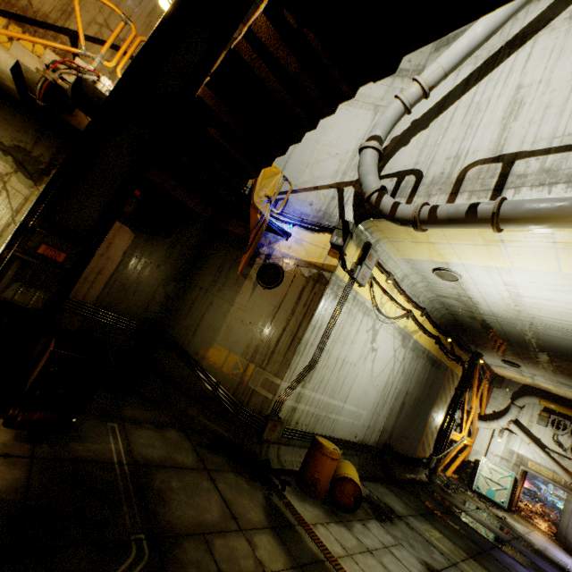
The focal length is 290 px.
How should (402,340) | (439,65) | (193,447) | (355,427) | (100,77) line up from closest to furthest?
(100,77) → (193,447) → (439,65) → (355,427) → (402,340)

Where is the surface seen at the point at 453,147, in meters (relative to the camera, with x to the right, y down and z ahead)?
(4.16, -3.45, 7.11)

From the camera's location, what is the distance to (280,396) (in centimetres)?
764

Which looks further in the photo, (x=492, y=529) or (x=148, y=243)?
(x=492, y=529)

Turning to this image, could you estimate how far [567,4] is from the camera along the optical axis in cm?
671

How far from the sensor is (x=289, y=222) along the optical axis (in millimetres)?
8781

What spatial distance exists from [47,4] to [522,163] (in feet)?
35.2

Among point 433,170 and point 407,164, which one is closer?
point 433,170

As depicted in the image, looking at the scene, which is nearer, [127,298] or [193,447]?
[193,447]

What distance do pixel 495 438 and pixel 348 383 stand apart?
1485 centimetres

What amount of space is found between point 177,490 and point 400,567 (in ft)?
16.1

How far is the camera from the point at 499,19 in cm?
643

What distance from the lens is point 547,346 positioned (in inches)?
421

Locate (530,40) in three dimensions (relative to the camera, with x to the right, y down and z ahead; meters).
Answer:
(5.95, -5.97, 6.96)

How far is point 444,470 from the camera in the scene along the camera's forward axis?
56.1ft

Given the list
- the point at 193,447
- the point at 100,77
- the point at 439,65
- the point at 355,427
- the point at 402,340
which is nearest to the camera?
the point at 100,77

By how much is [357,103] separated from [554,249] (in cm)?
724

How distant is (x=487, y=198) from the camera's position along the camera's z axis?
5891mm

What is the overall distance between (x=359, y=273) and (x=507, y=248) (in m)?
3.52

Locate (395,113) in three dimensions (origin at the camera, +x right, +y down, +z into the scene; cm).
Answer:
(287, -451, 750)

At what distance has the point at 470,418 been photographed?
17234 mm

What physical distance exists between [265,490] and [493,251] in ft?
24.9

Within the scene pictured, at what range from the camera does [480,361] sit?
52.4 ft
